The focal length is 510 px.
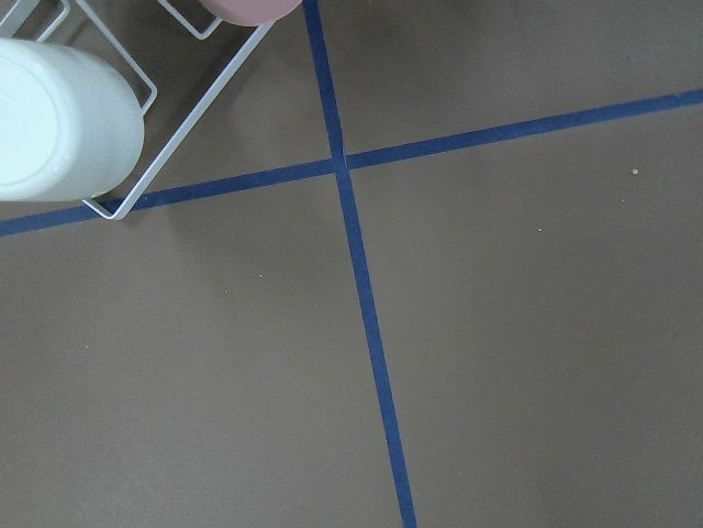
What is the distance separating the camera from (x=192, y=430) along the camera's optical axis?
1.150 ft

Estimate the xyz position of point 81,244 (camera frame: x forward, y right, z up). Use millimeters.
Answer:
(340, -180, 15)

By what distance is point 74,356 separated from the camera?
34.5 centimetres

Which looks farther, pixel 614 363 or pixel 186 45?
pixel 614 363

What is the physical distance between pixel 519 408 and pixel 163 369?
24.7 cm

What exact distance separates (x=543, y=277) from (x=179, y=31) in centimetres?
29.2

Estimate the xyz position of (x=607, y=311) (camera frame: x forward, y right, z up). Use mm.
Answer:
(355, 178, -31)

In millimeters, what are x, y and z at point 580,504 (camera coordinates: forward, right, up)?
(363, 163, -169)

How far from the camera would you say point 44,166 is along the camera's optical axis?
0.605 feet

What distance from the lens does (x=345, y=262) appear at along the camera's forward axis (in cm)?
34.7

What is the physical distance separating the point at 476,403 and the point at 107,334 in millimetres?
256

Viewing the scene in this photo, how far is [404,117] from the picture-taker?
1.120ft

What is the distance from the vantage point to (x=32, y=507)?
35.1 centimetres

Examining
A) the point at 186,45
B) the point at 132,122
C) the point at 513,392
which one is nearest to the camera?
the point at 132,122

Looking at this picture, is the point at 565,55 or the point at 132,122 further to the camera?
the point at 565,55

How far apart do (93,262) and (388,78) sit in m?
0.231

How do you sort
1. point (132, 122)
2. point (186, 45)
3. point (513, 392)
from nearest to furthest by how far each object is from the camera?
1. point (132, 122)
2. point (186, 45)
3. point (513, 392)

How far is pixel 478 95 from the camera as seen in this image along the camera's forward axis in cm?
34.2

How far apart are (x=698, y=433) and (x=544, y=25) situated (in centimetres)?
30.5

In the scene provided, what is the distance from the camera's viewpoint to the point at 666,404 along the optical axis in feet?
1.182

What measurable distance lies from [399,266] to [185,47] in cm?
20.1

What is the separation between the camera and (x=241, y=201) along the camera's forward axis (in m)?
0.342
